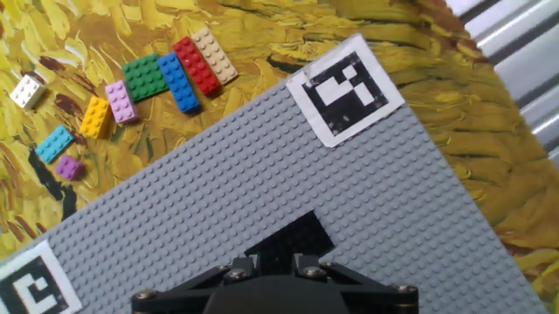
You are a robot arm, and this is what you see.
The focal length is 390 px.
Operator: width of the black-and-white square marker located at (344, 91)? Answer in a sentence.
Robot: A grasp on the black-and-white square marker located at (344, 91) requires a jaw opening of about 7.0 cm.
